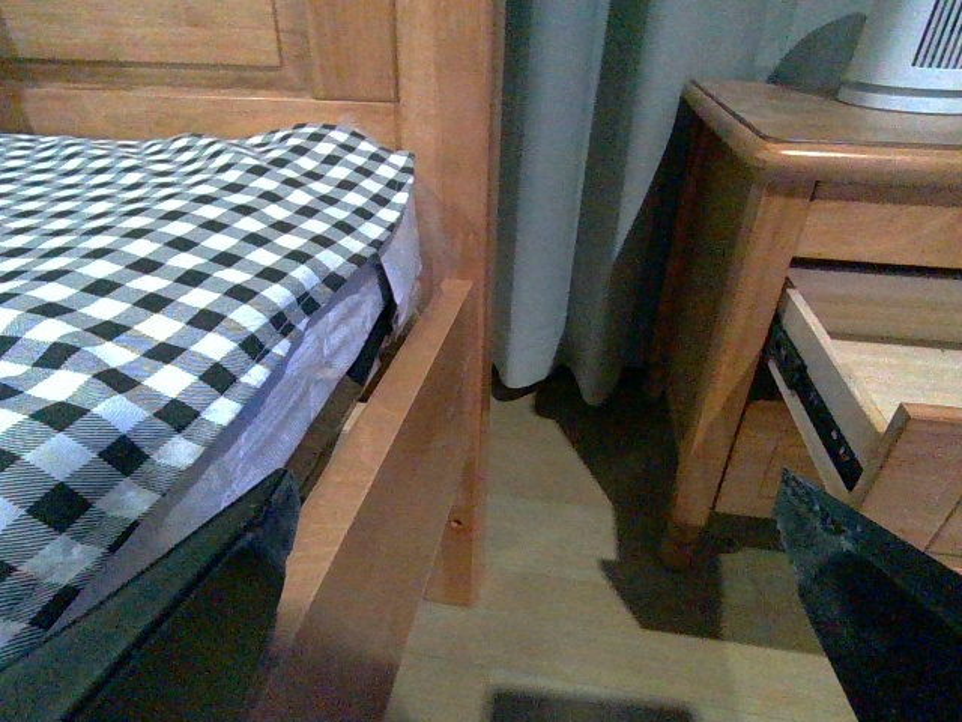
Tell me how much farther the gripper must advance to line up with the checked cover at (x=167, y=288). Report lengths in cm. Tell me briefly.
That'd be 13.0 centimetres.
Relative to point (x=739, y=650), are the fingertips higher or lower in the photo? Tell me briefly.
The fingertips are higher in the photo.
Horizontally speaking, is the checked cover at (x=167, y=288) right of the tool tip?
nope
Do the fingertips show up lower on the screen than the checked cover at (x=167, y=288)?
Yep.
